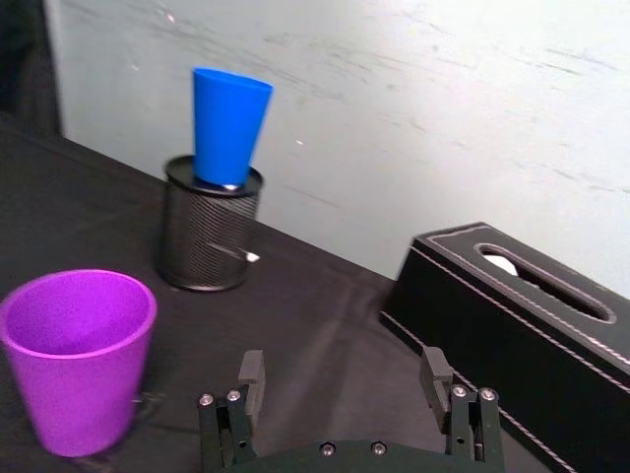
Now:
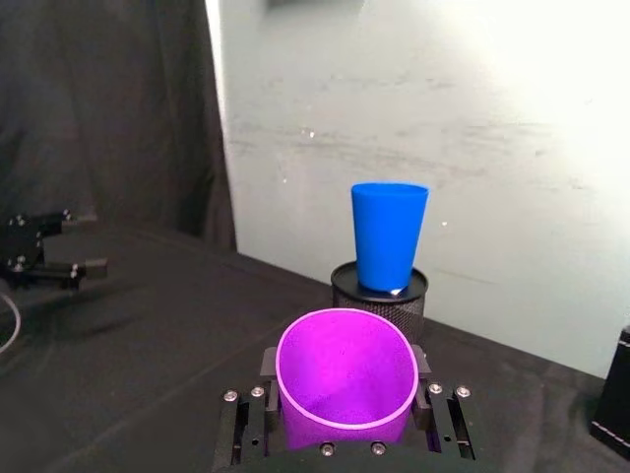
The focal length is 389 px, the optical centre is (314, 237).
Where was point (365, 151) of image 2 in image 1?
[230, 51]
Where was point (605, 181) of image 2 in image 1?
[436, 124]
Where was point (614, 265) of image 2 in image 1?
[429, 198]
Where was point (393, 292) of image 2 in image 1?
[228, 187]
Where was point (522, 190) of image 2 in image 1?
[371, 120]
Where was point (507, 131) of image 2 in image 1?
[367, 60]
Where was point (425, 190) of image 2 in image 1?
[269, 87]
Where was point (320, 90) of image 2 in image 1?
out of view
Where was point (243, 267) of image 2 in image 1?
[70, 155]
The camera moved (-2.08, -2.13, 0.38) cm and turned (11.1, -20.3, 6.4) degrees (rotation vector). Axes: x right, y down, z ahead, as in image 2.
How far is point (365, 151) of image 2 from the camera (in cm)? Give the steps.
In image 1: (230, 51)
Lens distortion: small
With the camera's turn undone = (230, 51) rotated by (-11.1, 20.3, -6.4) degrees = (356, 142)
Parallax in x = 356 − 365 = -9 px, too small to triangulate
Depth ≈ 77.6 cm
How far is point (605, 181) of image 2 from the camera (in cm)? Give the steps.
In image 1: (436, 124)
Lens distortion: small
With the camera's turn undone = (436, 124) rotated by (-11.1, 20.3, -6.4) degrees = (592, 166)
Parallax in y = 166 − 181 = -15 px
Pixels from centre = 166 − 237 = -71 px
Depth = (focal length × move down − pixels from centre × move ahead) / parallax = (389 × (-2.13) − (-71) × 0.38) / (-15) = (-828.57 − (-26.98)) / (-15) = -801.59 / (-15) = 53.4 cm
